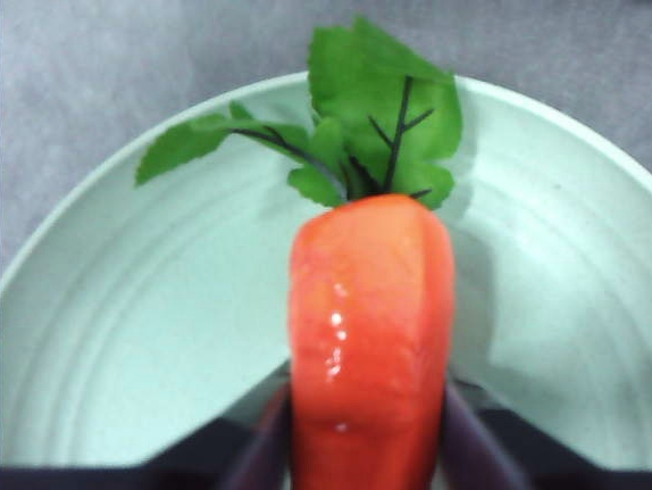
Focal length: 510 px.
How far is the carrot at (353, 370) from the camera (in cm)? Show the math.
True size ≈ 3.2 cm
Endpoints: (292, 370), (444, 370)
Size in pixels = 444 - 292 = 152 px
Depth = focal length × true size / size in pixels = 510 × 3.2 / 152 = 10.7 cm
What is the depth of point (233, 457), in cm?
8.3
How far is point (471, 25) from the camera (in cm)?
17.7
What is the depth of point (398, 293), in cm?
10.1
